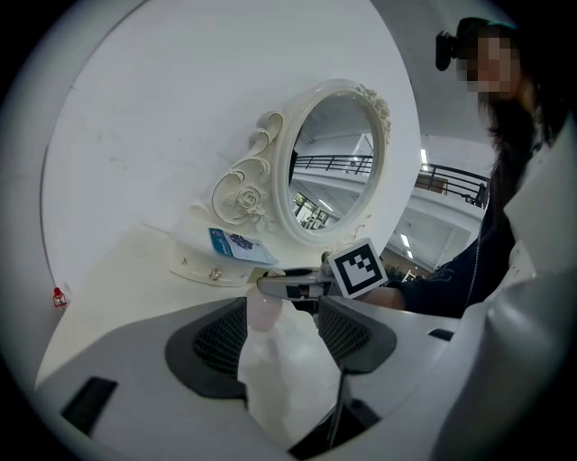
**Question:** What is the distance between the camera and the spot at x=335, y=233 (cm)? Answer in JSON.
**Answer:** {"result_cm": 55}

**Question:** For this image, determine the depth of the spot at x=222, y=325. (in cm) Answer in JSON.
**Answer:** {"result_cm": 7}

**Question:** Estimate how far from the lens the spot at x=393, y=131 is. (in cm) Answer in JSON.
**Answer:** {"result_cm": 48}

